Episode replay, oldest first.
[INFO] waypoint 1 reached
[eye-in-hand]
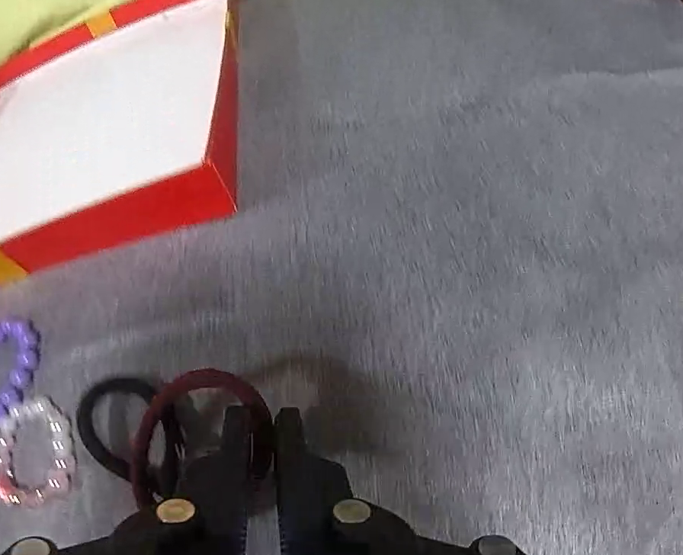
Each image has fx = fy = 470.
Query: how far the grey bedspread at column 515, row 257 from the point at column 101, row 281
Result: 174mm.
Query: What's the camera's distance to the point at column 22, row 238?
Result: 180mm.
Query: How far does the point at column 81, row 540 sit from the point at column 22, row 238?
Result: 138mm.
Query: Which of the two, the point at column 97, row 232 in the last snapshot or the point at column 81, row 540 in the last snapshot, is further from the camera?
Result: The point at column 97, row 232 in the last snapshot.
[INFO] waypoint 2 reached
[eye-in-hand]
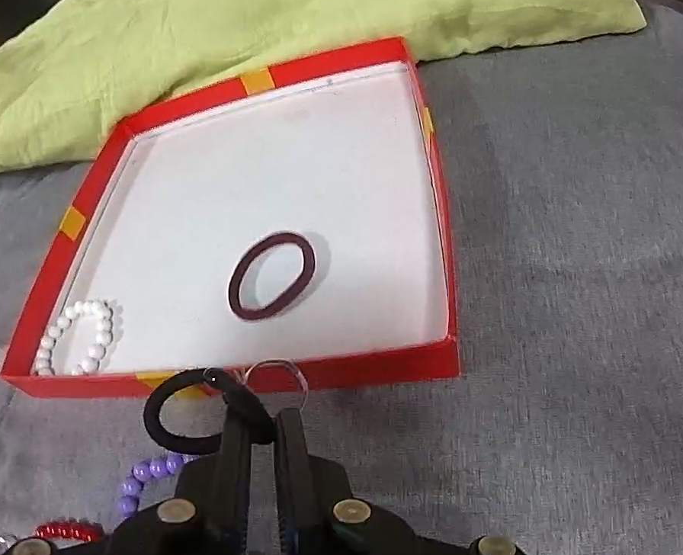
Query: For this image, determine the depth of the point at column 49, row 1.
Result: 794mm.
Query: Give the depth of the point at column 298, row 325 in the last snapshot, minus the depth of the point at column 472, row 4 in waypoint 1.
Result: -60mm.
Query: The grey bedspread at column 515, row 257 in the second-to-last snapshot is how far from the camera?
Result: 166mm.
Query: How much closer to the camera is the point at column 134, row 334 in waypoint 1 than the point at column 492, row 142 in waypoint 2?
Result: 107mm.
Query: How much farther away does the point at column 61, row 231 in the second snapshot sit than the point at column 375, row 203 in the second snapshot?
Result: 49mm.
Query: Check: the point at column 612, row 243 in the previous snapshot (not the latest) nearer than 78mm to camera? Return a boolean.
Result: False
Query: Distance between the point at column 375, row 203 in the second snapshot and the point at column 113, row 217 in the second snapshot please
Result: 212mm.
